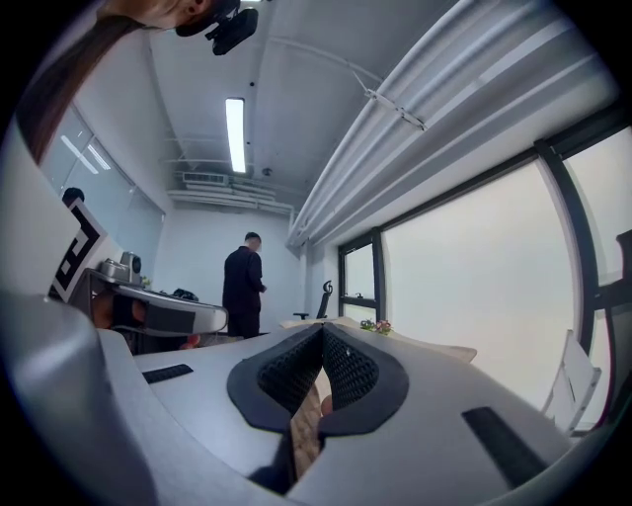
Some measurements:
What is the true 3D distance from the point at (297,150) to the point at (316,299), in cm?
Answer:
Approx. 262.7 cm.
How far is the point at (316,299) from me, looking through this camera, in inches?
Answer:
Approx. 102.4 in.
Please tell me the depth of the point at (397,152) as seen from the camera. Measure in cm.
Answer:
Approx. 89.3 cm.
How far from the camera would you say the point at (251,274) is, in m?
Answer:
Approx. 1.452 m.
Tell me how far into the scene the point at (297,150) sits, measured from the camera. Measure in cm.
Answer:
Approx. 223.2 cm.
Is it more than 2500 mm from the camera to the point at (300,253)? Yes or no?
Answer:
Yes.
